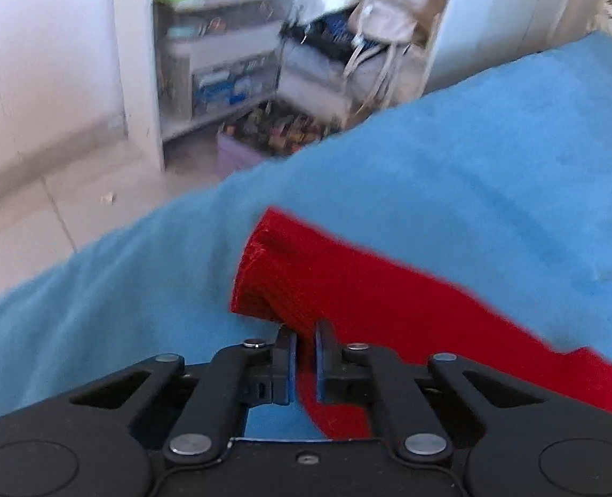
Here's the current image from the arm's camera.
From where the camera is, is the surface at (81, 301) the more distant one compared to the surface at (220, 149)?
nope
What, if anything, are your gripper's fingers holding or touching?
The fingers are pinching a piece of red cloth.
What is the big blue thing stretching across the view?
It is a large piece of blue fabric, like a bed cover or blanket.
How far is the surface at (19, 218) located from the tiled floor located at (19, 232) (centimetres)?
4.3
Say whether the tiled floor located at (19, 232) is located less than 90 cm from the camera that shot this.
yep
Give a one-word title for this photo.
Fabric
